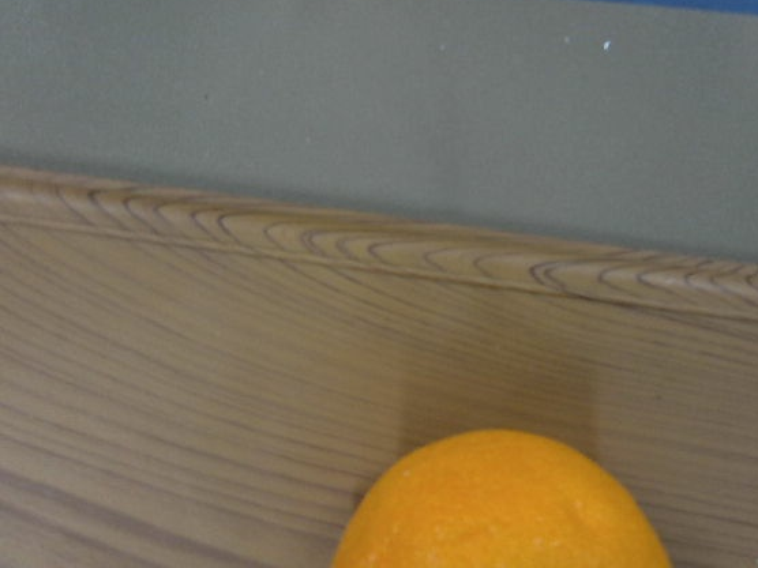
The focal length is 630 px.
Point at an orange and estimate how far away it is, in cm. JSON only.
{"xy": [488, 499], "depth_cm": 12.0}
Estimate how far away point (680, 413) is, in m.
0.163
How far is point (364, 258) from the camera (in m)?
0.163
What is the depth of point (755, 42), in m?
0.181
